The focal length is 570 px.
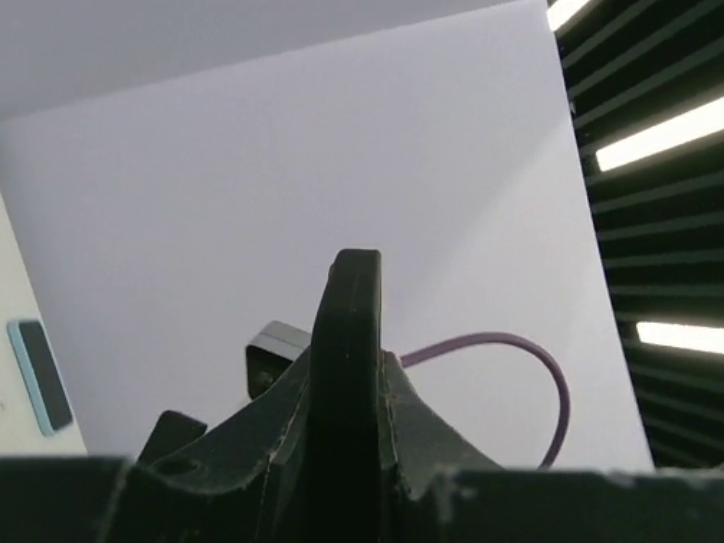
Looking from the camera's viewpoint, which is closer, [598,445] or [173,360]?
[173,360]

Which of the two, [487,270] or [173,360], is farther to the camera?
[487,270]

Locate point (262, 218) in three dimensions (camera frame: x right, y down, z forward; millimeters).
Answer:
(-158, -84, 913)

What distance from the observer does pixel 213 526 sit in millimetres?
47

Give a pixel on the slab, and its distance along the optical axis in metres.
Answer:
[42,375], 0.713 metres

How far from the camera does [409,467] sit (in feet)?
0.239

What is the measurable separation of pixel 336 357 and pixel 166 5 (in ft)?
2.317

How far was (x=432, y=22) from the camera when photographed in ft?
3.166

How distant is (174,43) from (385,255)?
1.455 ft

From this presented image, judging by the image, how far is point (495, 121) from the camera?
39.18 inches

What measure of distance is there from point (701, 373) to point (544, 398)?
6.555ft

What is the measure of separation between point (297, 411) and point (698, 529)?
0.075 metres

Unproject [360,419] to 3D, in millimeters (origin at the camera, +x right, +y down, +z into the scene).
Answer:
(0, 25, 96)

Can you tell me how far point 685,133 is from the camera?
7.270 ft

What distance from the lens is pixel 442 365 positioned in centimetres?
97.6

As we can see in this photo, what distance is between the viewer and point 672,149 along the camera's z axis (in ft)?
7.608

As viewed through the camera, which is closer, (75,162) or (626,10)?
(75,162)

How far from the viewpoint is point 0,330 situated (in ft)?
2.197
